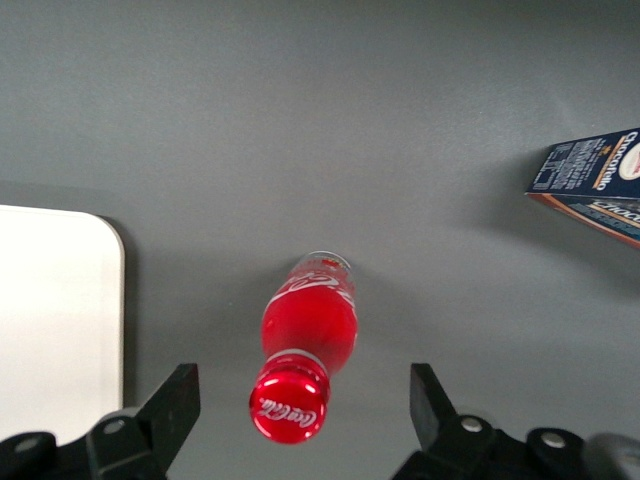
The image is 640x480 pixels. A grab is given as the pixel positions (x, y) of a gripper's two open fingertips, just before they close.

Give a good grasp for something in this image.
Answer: [[239, 339], [359, 360]]

